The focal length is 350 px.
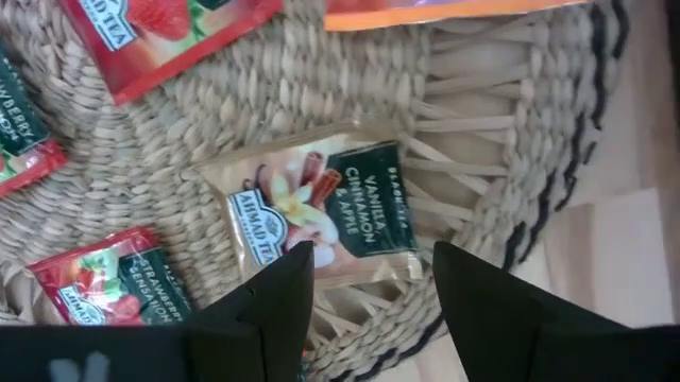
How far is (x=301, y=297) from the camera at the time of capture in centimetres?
8.5

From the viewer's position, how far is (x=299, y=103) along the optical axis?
0.421ft

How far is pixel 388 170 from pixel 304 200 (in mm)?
34

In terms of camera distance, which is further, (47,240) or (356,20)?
(47,240)

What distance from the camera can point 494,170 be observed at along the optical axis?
0.414 feet

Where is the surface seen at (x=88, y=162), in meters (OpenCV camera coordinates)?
(-0.109, -0.013, 0.148)

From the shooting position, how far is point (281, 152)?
13.1 centimetres

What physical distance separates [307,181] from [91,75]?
96 millimetres

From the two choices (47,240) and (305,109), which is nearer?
(305,109)

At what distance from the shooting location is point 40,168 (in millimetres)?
145

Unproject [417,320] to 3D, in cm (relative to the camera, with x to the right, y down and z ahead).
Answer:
(3.3, 5.5, 14.8)

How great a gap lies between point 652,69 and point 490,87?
0.170ft

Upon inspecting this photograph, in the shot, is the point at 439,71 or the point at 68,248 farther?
the point at 68,248

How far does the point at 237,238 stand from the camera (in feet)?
0.466

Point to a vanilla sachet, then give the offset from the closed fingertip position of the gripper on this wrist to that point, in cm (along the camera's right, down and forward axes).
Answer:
(319,212), offset (-1.9, -1.1, 2.6)

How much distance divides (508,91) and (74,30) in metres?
0.160

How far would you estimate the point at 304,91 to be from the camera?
0.127 metres

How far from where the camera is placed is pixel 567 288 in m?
0.139
